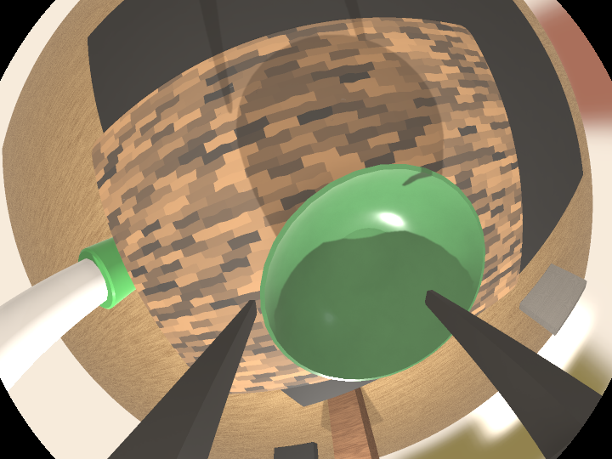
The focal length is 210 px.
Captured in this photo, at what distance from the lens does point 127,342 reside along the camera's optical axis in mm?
1271

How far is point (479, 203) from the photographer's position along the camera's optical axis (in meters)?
0.185

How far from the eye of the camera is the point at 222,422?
5.070 ft

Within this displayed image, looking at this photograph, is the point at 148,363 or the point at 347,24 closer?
the point at 347,24

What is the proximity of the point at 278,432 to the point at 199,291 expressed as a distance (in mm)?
2617

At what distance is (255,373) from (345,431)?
4.187 ft

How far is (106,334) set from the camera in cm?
126.5

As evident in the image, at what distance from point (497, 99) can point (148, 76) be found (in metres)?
0.425

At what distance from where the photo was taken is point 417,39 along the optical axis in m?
0.142

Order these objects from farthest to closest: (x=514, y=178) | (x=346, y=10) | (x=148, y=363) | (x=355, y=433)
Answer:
(x=148, y=363) → (x=355, y=433) → (x=514, y=178) → (x=346, y=10)

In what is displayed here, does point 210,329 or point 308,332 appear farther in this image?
point 210,329

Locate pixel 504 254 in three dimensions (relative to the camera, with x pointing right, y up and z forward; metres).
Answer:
(0.278, -0.035, 0.202)

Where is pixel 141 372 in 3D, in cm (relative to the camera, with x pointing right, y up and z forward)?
(-172.7, -150.4, 137.3)

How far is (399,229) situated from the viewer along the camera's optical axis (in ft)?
0.599

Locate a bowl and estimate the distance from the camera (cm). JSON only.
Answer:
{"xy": [371, 272], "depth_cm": 19.4}

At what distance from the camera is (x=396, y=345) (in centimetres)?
17.0

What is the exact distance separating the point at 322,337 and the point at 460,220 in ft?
0.503

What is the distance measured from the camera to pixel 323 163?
175 mm
